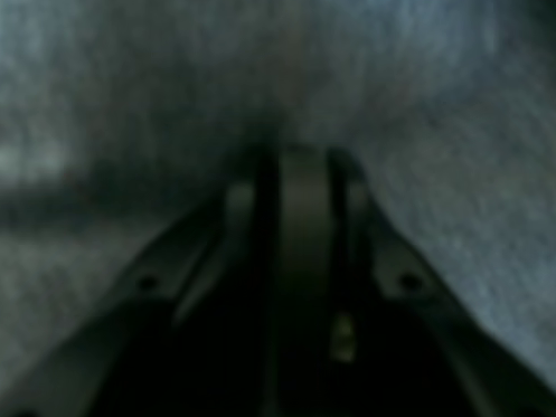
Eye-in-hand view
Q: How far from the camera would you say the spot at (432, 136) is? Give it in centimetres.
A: 12.4
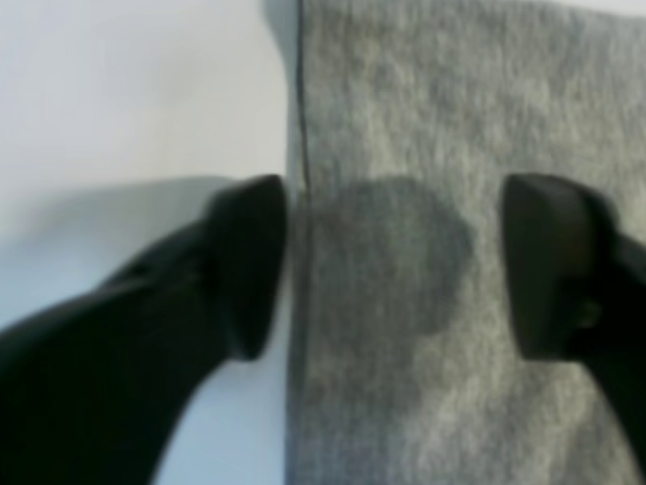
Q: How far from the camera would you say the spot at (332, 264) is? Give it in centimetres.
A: 12.6
